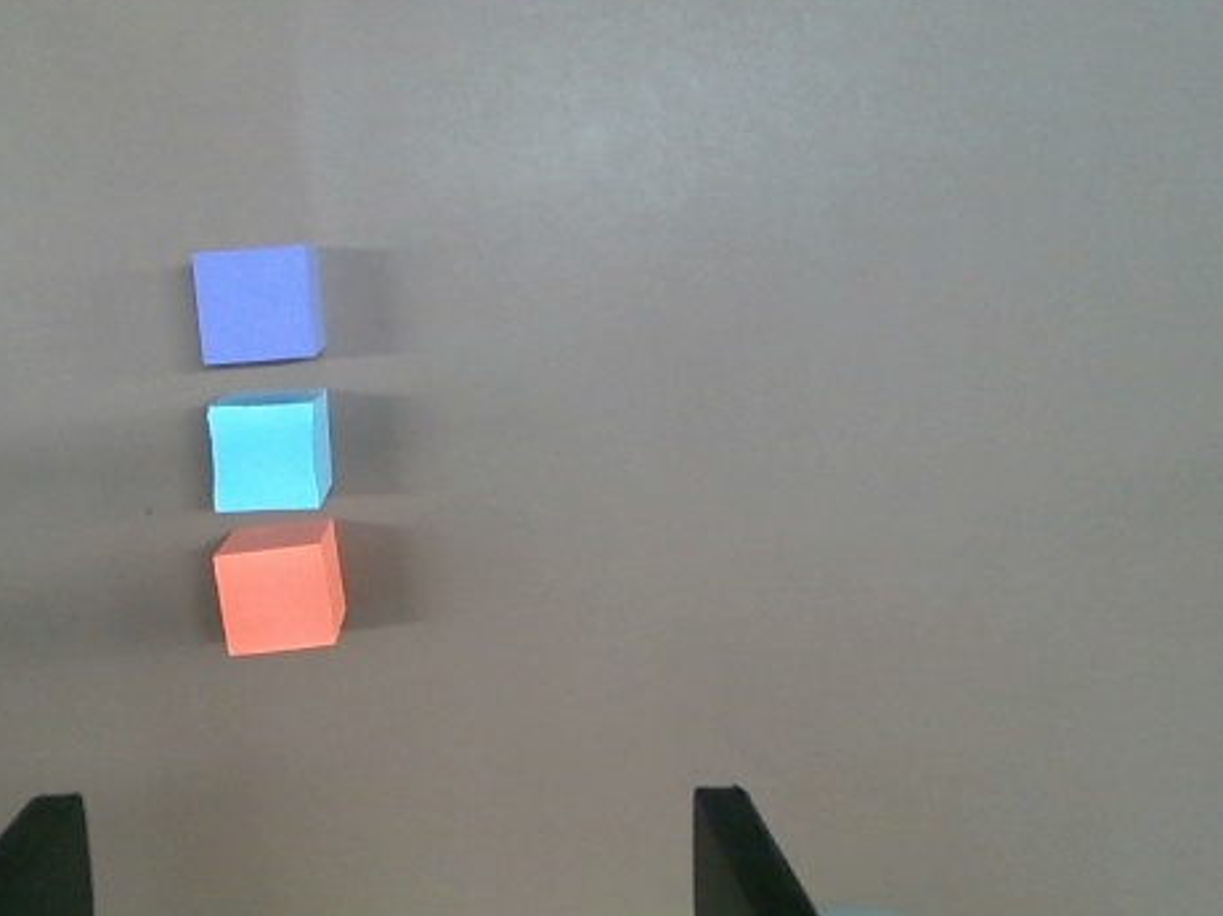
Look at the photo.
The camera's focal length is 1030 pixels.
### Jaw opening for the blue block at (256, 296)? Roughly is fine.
About 0.07 metres across.

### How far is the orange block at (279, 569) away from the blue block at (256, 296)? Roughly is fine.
I get 0.15 metres.

